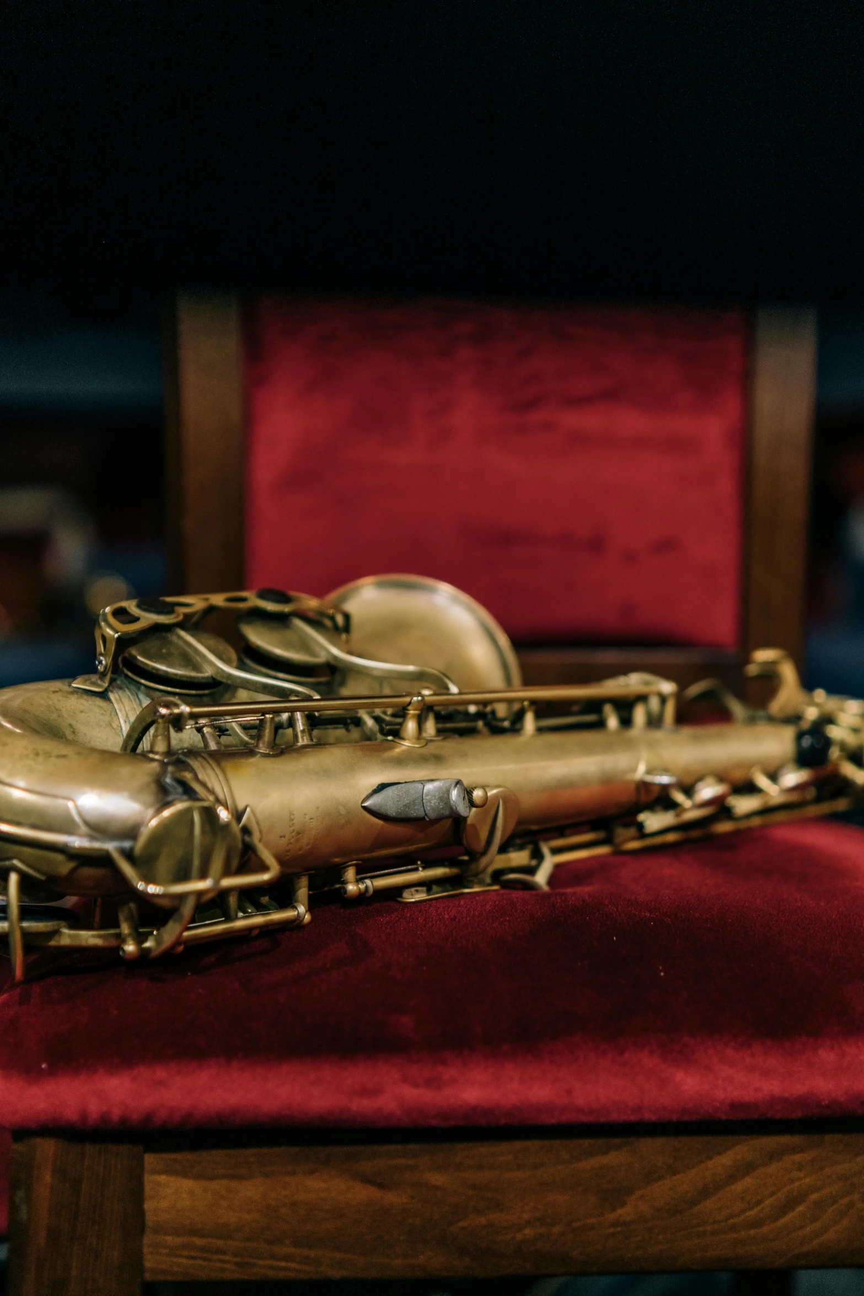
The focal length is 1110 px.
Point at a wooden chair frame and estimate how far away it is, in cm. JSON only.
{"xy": [454, 1173], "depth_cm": 65.9}
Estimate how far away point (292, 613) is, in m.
0.901
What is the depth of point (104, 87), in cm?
84.4
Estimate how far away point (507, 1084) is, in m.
0.639
